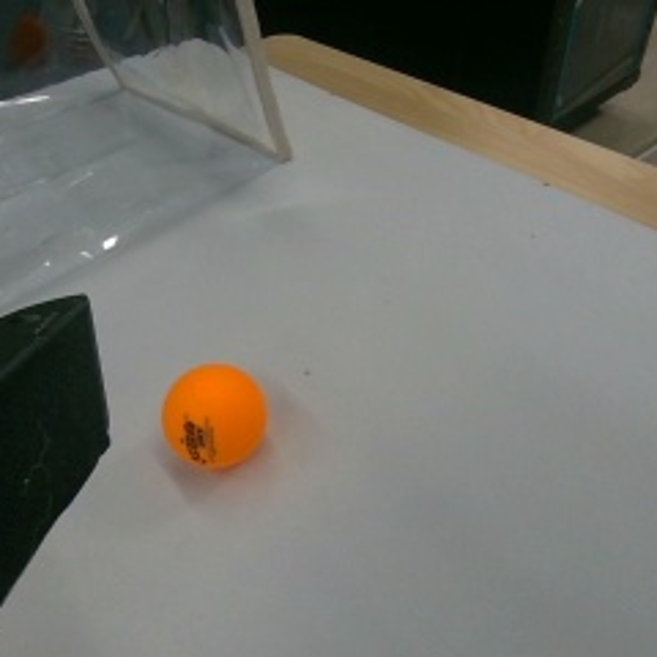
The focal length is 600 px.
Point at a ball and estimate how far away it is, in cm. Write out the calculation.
Position in the image: (214, 414)
Endpoints: (162, 417), (266, 417)
Apparent size = 266 - 162 = 104 px
Physical size: about 3.8 cm
Distance from the camera = focal length * physical size / apparent size = 600 * 3.8 / 104 = 21.9 cm
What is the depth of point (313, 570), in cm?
20.7
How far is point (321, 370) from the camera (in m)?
0.27
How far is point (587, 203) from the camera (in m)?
0.35
